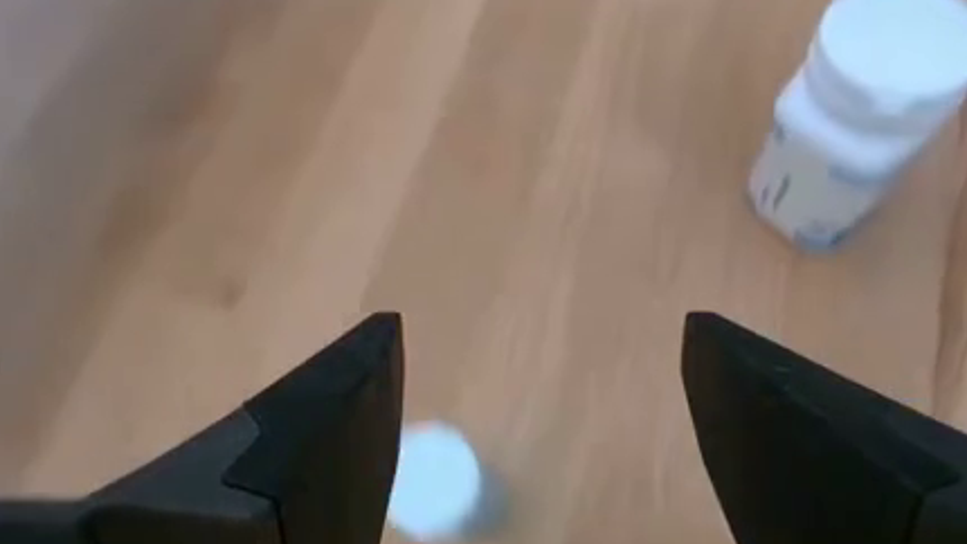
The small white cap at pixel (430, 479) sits 8 centimetres from the gripper's fingertips.
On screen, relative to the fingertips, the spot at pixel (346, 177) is higher.
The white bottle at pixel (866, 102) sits 13 centimetres from the gripper's fingertips.
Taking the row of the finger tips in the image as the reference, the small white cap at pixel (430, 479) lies below it.
